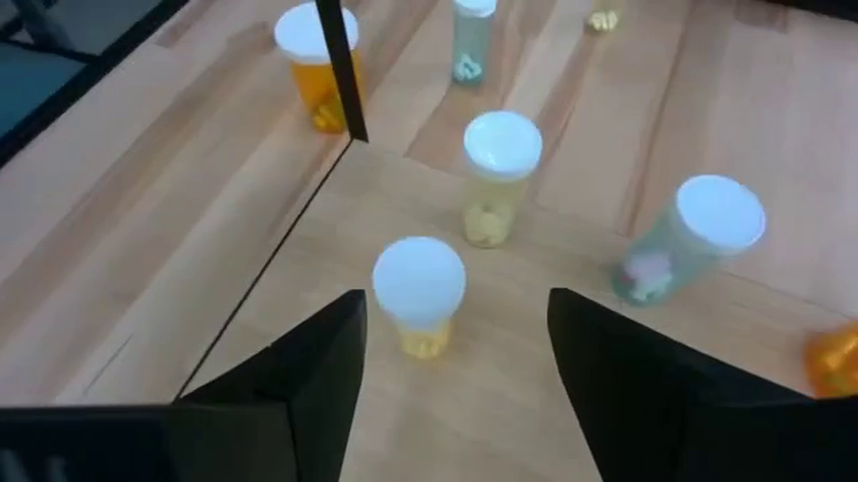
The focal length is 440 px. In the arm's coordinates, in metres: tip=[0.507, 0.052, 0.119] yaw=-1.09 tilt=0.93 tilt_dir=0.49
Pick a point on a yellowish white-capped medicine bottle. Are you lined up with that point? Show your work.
Yellowish white-capped medicine bottle: at (418, 297)
Where the gripper would land, going straight down: (455, 385)
Offset right in the image: about -0.012 m
Offset up in the image: about 0.009 m
Image right, in the arm's axes = (cos(yaw), sin(yaw)) = (cos(-1.09), sin(-1.09)) = (0.462, -0.887)
Image up, in the arm's axes = (-sin(yaw), cos(yaw)) = (0.887, 0.462)
Move = offset right * image right + offset up * image up = -0.012 * (0.462, -0.887) + 0.009 * (0.887, 0.462) = (0.002, 0.015) m
Goal = tip + move = (0.507, 0.052) + (0.002, 0.015) = (0.509, 0.067) m
Length of the move = sqrt(0.002^2 + 0.015^2) = 0.015 m
Lined up (within 0.02 m)? 0.015 < 0.02, so yes
